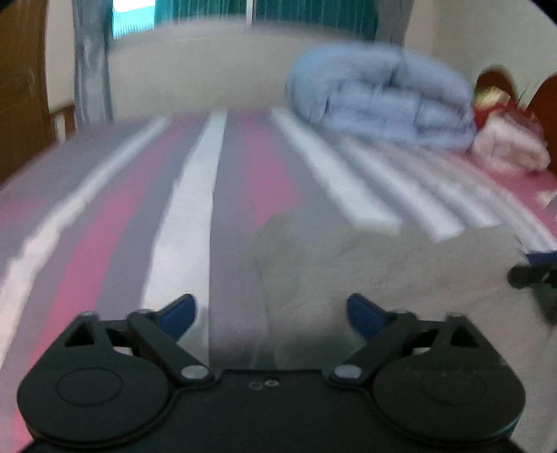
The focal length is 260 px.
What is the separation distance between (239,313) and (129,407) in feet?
0.42

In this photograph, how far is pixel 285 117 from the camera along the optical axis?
27.78 inches

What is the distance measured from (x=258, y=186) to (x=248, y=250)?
0.406 ft

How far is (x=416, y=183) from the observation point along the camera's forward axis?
361 mm

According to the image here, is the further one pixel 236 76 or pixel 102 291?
pixel 236 76

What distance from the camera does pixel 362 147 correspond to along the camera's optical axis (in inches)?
19.30

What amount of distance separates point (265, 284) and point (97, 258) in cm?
16.5

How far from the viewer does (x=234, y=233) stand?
24.1 cm

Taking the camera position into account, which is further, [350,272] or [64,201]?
[64,201]

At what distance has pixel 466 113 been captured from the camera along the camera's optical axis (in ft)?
1.84

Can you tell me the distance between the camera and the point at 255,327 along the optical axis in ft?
0.53

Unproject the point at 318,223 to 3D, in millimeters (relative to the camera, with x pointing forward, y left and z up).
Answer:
(248, -42, 14)

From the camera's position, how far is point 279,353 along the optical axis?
5.71 inches

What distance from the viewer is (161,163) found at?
1.312 ft

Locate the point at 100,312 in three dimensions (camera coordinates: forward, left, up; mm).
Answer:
(160, 132, -56)

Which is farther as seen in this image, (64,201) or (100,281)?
(64,201)

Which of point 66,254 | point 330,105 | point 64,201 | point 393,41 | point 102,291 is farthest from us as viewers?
point 393,41

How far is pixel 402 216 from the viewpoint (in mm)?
276

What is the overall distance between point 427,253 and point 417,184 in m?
0.20

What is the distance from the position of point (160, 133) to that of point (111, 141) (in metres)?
0.14

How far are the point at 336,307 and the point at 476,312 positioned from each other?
127 millimetres

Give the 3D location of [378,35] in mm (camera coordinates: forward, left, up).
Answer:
(1098, -620, 1203)

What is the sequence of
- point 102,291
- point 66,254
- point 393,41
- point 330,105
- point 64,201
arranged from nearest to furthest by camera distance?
point 102,291, point 66,254, point 64,201, point 330,105, point 393,41
